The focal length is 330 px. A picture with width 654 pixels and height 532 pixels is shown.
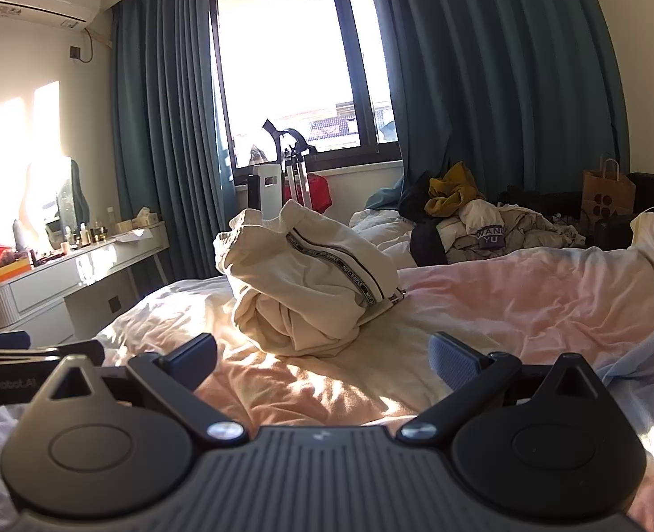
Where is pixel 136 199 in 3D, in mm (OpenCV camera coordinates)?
(-1260, -435, 1910)

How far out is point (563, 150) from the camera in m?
1.395

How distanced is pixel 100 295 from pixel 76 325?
284mm

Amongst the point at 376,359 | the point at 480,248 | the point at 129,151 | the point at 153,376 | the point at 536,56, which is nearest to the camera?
the point at 153,376

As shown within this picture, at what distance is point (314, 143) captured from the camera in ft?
6.085

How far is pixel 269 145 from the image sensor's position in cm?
187.7

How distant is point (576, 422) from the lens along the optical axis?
0.162 ft

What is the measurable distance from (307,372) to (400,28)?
5.359 feet

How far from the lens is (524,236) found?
1.079 metres

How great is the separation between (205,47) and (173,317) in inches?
68.06

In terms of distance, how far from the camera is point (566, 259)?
0.559 meters

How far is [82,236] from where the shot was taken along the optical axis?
4.811 feet

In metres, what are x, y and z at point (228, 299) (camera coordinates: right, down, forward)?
(-0.205, 0.071, 0.671)

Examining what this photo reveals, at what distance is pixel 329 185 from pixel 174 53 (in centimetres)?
131.0

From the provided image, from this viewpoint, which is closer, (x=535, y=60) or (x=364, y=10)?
(x=535, y=60)

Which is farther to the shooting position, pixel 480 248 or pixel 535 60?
pixel 535 60

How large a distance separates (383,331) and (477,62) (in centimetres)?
157.9

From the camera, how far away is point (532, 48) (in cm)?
125.4

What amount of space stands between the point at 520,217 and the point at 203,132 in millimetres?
1655

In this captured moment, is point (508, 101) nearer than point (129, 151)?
Yes

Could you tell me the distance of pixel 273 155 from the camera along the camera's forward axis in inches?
73.77

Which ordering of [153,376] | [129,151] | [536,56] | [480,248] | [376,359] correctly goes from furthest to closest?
1. [129,151]
2. [536,56]
3. [480,248]
4. [376,359]
5. [153,376]

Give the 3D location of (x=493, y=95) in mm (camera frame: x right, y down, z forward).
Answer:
(857, -866, 1390)
